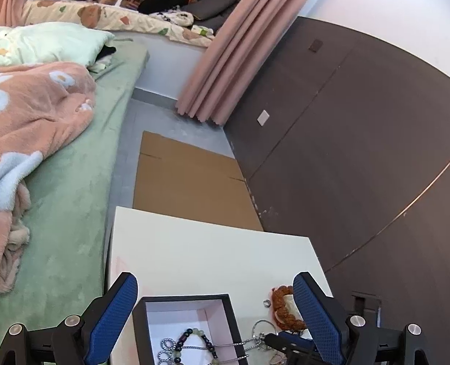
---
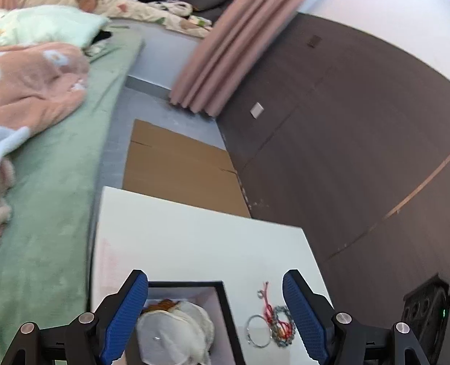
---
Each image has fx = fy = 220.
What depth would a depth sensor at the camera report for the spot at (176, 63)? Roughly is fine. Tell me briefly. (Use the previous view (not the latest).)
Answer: Around 1458 mm.
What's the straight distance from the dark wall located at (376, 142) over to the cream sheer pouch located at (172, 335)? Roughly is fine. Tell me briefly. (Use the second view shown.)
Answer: roughly 903 mm
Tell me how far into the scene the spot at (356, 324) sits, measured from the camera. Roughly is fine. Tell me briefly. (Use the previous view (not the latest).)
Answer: 63 mm, roughly.
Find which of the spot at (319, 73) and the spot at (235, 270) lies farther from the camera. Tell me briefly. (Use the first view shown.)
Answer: The spot at (319, 73), I'd say.
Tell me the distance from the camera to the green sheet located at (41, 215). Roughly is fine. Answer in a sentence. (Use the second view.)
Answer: I'd say 204 mm.
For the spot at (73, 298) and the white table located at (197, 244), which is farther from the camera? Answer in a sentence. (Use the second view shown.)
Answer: I think the white table located at (197, 244).
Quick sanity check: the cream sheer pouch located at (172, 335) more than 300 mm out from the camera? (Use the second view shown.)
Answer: No
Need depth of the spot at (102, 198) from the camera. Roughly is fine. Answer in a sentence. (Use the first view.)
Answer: The spot at (102, 198) sits about 318 mm away.
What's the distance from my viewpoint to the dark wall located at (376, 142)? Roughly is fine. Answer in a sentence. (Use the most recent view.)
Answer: The dark wall located at (376, 142) sits about 725 mm away.
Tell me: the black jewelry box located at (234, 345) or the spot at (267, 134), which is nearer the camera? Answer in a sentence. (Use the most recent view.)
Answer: That's the black jewelry box located at (234, 345).
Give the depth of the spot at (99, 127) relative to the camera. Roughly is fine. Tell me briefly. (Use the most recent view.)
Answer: Roughly 384 mm.
